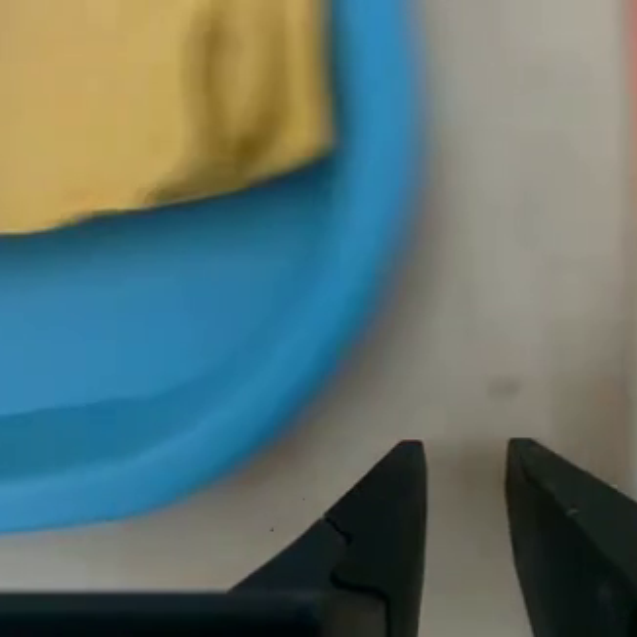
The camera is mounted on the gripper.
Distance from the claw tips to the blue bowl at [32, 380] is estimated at 10 centimetres.
